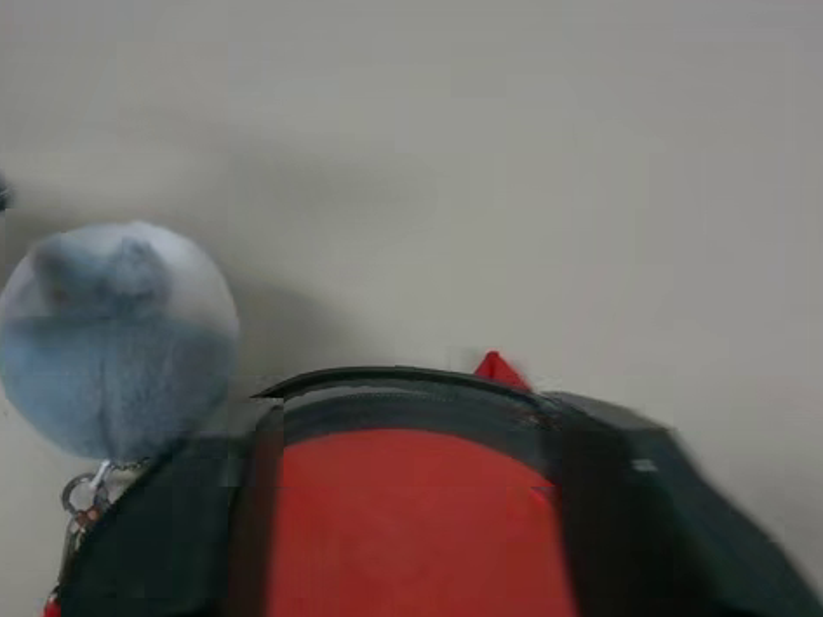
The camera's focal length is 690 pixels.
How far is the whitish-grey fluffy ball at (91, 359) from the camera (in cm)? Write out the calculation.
Actual size ~ 7.0 cm
Endpoints: (30, 421), (201, 251)
Size in pixels = sqrt((201 - 30)**2 + (421 - 251)**2) = 241 px
Depth = focal length * actual size / size in pixels = 690 * 7.0 / 241 = 20.0 cm
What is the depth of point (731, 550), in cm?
6.5
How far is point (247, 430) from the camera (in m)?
0.079
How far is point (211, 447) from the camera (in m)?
0.075
